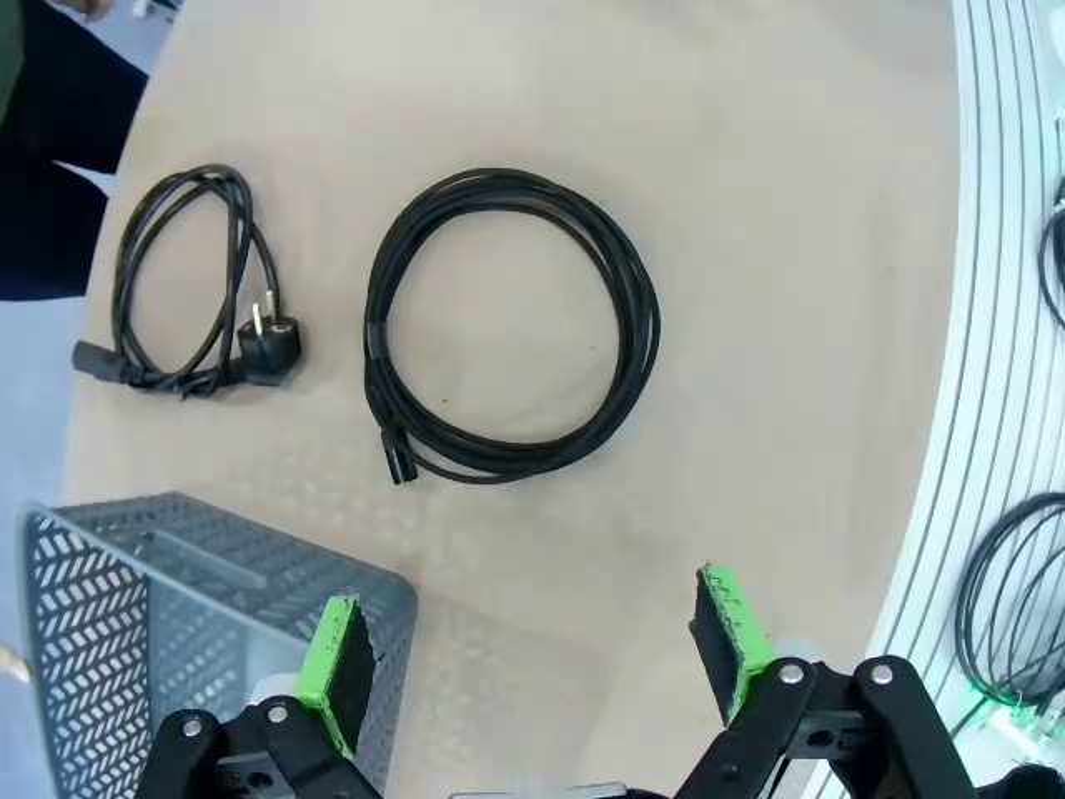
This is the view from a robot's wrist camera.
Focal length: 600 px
Q1. From the camera, how far is the smaller looped coil at pixel (185, 283), in metres? Digits only.
A1. 0.347

Q2. Ignore everything else; how wide is the large round coil at pixel (508, 325), in metres? Digits only.
A2. 0.162

